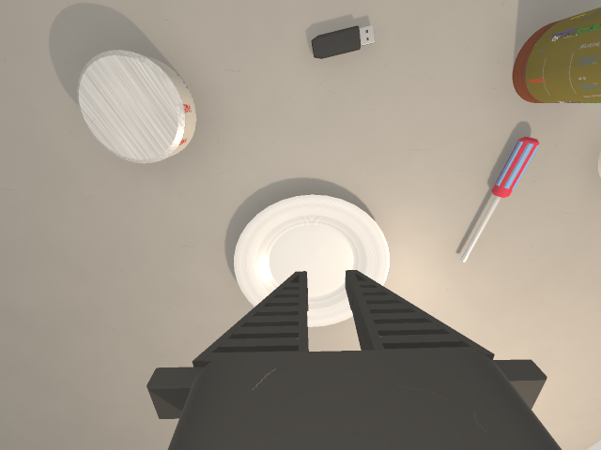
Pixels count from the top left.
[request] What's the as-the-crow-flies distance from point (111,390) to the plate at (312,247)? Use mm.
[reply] 389 mm or so.
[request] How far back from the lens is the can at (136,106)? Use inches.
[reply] Roughly 8.5 in.
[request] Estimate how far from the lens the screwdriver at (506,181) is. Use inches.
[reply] It's 10.3 in away.
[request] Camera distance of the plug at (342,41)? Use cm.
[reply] The plug at (342,41) sits about 21.9 cm away.
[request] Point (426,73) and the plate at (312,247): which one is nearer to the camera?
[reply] Point (426,73) is closer.
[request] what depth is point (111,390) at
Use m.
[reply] It's 0.409 m away.
